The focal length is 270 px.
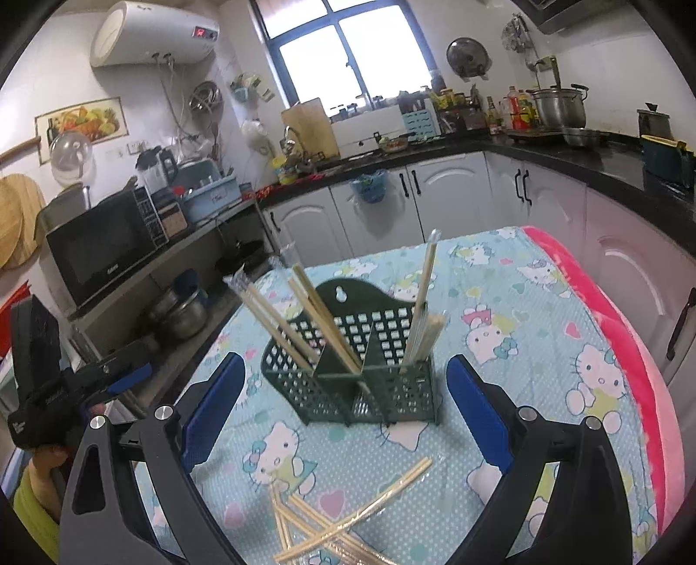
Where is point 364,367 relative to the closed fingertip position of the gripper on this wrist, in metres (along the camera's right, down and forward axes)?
(0.015, 0.038, 0.103)

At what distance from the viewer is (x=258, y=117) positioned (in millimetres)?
1643

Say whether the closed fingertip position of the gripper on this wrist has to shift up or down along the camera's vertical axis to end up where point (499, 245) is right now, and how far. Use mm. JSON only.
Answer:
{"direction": "up", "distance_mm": 126}

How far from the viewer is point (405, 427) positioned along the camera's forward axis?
0.876 ft

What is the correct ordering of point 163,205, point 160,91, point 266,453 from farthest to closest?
point 160,91 → point 163,205 → point 266,453

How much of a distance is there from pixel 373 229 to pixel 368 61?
4.279 feet

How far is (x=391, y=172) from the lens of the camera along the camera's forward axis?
1.22 metres

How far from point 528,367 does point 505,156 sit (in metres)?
0.91

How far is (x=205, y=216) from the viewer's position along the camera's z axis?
3.712 feet

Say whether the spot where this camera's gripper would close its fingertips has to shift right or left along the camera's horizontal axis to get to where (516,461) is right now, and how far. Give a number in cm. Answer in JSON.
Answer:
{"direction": "right", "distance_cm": 4.4}

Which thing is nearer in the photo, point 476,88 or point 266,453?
point 266,453

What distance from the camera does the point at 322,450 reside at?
0.27 metres

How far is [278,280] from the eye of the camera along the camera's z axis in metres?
0.73

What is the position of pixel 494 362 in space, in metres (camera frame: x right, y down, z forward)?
(0.190, 0.098, 0.294)

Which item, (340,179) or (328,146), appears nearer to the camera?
(340,179)

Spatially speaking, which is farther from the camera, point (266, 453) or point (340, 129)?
point (340, 129)

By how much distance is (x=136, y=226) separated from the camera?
709mm

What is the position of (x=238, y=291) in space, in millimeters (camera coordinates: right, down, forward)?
(-120, 7, 281)

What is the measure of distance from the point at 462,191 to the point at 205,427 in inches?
54.14

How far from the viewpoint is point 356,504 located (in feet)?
0.66

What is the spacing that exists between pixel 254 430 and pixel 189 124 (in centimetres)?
184.4

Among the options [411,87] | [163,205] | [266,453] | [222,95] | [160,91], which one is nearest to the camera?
[266,453]

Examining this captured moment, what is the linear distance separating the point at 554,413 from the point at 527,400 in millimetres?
39

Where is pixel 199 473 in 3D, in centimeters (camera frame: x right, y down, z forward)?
(-20.6, 26.6, 26.4)

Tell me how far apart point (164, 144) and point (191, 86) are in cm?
56.3

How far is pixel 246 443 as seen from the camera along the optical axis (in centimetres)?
30.5

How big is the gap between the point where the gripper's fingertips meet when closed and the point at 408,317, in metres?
0.16
